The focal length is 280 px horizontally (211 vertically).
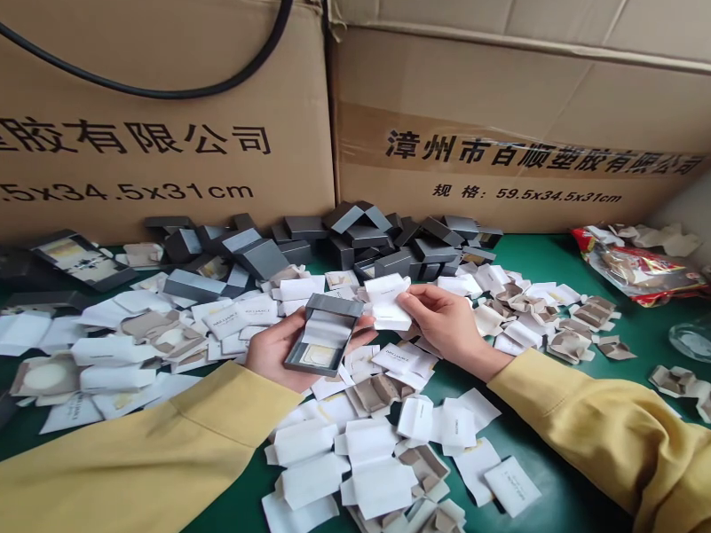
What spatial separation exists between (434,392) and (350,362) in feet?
0.325

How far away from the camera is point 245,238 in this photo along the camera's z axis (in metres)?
0.353

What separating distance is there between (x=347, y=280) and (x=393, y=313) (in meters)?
0.131

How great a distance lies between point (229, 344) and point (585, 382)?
1.147 ft

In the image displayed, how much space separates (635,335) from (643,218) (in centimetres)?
34.2

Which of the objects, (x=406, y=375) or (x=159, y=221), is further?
(x=159, y=221)

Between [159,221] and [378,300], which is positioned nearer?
[378,300]

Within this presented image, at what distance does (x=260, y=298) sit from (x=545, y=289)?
401 millimetres

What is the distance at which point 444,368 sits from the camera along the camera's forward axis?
0.975 ft

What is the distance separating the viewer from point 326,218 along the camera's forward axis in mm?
423

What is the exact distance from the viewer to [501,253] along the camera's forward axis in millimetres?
530

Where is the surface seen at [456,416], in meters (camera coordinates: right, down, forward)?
(0.097, 0.193, 0.247)

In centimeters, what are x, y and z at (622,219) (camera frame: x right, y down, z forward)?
(50.4, -12.1, 47.7)

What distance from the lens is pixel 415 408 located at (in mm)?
242

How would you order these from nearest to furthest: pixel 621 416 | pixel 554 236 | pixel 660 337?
pixel 621 416 → pixel 660 337 → pixel 554 236

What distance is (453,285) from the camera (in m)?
0.372

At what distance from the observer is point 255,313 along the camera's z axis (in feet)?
1.090

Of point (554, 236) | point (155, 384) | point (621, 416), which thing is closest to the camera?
point (621, 416)

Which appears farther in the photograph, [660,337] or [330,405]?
[660,337]

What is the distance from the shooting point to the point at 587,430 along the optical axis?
19.9 centimetres

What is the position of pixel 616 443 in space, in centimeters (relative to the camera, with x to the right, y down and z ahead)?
(21.2, 19.1, 18.5)

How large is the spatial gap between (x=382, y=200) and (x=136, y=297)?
0.338 metres

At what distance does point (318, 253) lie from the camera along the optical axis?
0.449 metres
